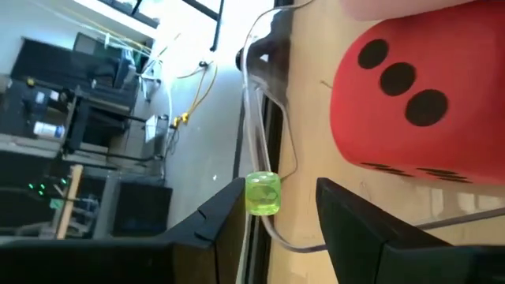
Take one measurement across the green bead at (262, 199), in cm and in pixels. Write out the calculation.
Actual size ≈ 1.9 cm
Edge pixels: (262, 171), (262, 215)
Apparent size = 215 − 171 = 44 px
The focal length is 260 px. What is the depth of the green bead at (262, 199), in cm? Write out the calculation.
Depth = focal length × actual size ÷ apparent size = 260 × 1.9 ÷ 44 = 11.2 cm
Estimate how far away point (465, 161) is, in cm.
11.1
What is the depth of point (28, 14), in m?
3.45
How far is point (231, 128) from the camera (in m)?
2.01
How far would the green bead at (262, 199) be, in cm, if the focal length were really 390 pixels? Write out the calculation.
Depth = focal length × actual size ÷ apparent size = 390 × 1.9 ÷ 44 = 16.8 cm
